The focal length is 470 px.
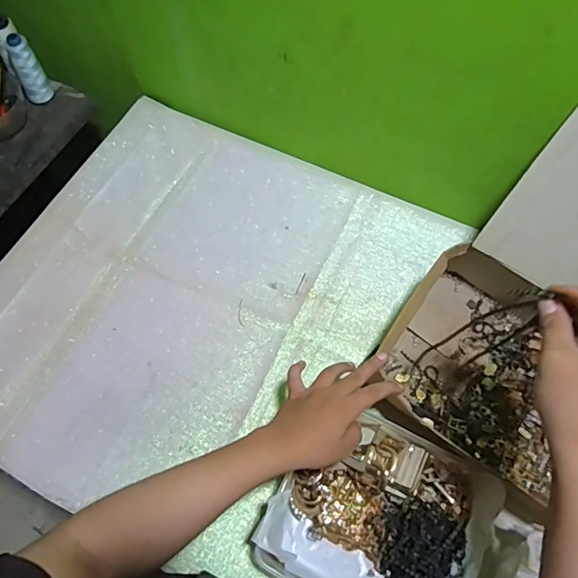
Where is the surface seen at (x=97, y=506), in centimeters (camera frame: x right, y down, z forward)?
(-15.8, 17.9, 36.4)

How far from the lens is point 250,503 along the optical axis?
0.54m

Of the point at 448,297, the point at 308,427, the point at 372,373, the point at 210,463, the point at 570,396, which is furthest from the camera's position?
the point at 448,297

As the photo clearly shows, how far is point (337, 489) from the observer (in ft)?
1.69

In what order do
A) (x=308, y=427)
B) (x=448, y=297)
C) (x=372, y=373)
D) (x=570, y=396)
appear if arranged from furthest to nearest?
1. (x=448, y=297)
2. (x=372, y=373)
3. (x=308, y=427)
4. (x=570, y=396)

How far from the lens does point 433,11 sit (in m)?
0.52

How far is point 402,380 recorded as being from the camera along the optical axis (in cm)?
61.0

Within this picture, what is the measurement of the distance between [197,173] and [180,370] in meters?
0.32

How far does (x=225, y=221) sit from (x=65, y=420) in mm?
359

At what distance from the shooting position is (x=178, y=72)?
733 millimetres

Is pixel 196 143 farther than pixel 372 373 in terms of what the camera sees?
Yes

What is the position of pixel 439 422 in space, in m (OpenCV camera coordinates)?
(0.175, 0.161, 0.572)

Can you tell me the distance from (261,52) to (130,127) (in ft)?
0.87

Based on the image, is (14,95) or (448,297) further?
(14,95)

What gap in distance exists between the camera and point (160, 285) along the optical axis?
662 millimetres

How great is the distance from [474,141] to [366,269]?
0.21 m

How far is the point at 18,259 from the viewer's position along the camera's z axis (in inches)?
25.45

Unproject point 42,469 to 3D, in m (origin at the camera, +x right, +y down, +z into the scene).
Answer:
(-0.301, 0.220, 0.532)

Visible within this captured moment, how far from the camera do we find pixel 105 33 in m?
0.74

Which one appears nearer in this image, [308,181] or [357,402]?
[357,402]

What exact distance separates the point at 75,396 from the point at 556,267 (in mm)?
594

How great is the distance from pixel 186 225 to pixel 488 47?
432 mm

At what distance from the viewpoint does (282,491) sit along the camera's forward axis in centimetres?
48.0
